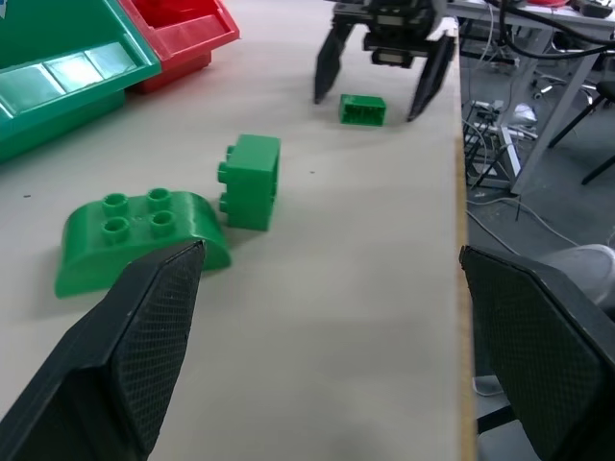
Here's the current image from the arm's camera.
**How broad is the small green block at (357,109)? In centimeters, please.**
2.0 centimeters

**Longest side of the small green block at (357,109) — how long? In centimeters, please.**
3.3 centimeters

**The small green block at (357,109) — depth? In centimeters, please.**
27.2 centimeters

